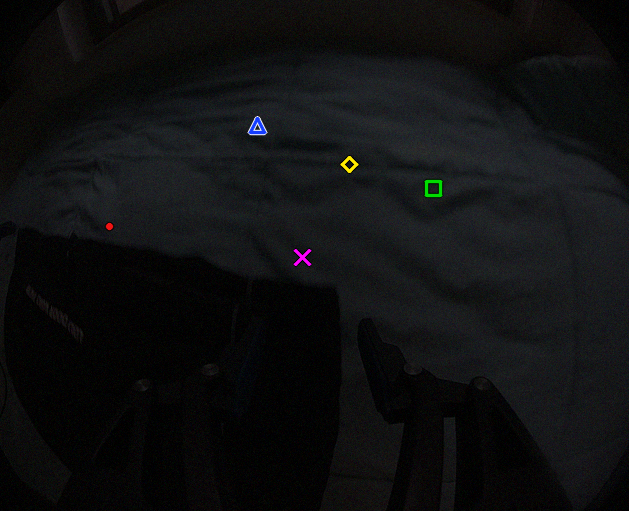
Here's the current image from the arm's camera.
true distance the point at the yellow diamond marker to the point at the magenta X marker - 11.5 cm.
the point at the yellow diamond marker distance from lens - 24.4 cm.
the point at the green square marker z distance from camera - 22.0 cm.
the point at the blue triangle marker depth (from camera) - 28.8 cm.
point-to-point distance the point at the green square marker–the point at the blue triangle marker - 23.7 cm.
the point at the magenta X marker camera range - 21.6 cm.
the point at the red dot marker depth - 24.7 cm.
